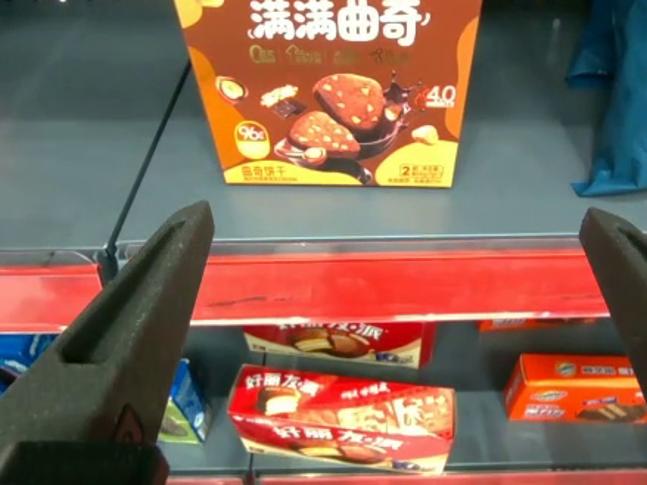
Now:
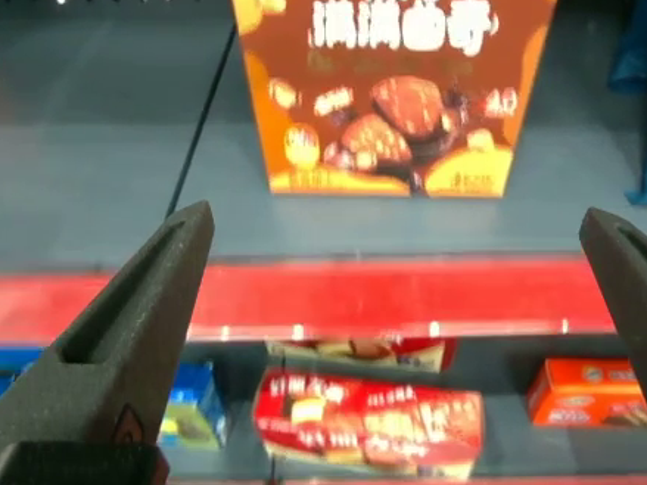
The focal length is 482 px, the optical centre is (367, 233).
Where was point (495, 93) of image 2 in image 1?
[434, 85]
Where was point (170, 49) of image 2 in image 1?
[140, 47]
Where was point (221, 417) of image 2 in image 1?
[200, 412]
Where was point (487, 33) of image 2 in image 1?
[419, 26]
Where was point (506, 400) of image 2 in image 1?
[482, 395]
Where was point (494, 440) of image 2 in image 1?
[467, 433]
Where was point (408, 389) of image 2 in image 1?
[382, 384]
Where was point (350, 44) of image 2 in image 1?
[288, 40]
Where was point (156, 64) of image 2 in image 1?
[126, 62]
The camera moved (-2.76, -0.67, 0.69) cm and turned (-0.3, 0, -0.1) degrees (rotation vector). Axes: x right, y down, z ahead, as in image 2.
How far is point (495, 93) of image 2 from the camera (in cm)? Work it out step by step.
Match in image 1: (434, 85)
Lens distortion: small
Corrected for the turn = (434, 85) rotated by (0.3, 0, 0.1) degrees = (434, 82)
Parallax in x = 434 − 495 = -61 px
Pixels from centre = 434 − 367 = 67 px
Depth = (focal length × move right − pixels from centre × move ahead) / parallax = (482 × (-2.76) − 67 × 0.69) / (-61) = (-1330.32 − 46.23) / (-61) = -1376.55 / (-61) = 22.6 cm
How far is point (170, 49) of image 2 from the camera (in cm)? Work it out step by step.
Match in image 1: (140, 47)
Lens distortion: small
Corrected for the turn = (140, 47) rotated by (0.3, 0, 0.1) degrees = (140, 44)
Parallax in x = 140 − 170 = -30 px
Pixels from centre = 140 − 367 = -227 px
Depth = (focal length × move right − pixels from centre × move ahead) / parallax = (482 × (-2.76) − (-227) × 0.69) / (-30) = (-1330.32 − (-156.63)) / (-30) = -1173.69 / (-30) = 39.1 cm
